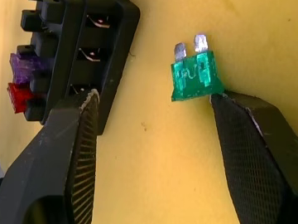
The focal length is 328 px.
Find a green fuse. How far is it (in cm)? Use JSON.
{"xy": [194, 80], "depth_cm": 9.9}
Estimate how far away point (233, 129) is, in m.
0.08
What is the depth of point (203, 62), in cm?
9.7
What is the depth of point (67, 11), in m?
0.12
